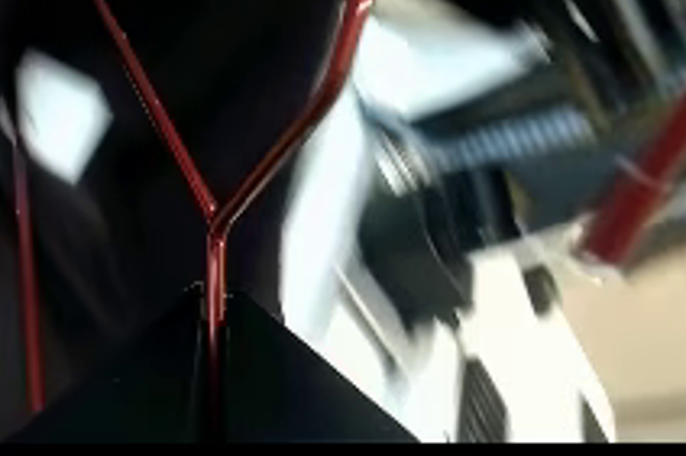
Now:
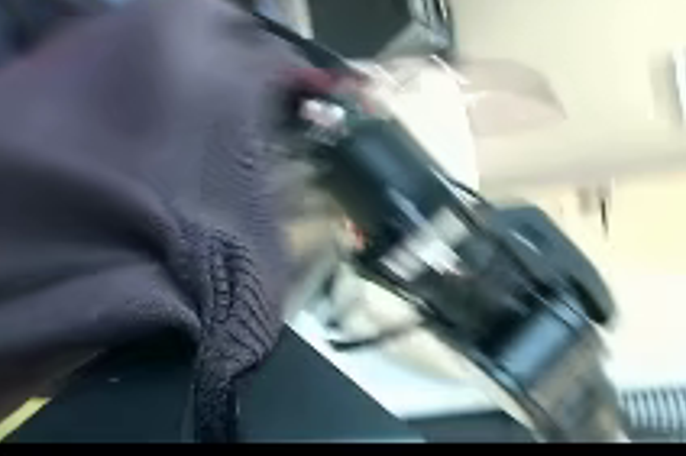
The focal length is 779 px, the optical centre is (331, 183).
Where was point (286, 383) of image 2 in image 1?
on the gripper
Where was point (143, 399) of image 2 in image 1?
on the gripper
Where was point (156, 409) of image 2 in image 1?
on the gripper
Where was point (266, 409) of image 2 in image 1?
on the gripper
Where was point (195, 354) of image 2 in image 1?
on the gripper
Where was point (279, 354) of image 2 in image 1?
on the gripper
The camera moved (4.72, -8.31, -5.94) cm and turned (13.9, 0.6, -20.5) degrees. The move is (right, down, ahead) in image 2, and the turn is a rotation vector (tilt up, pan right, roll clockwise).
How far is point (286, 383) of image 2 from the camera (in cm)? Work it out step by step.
Same point in image 1: it moves with the camera, so can't triangulate
Estimated depth ≈ 11.3 cm
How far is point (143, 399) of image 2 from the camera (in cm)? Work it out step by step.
Same point in image 1: it moves with the camera, so can't triangulate
Estimated depth ≈ 10.7 cm
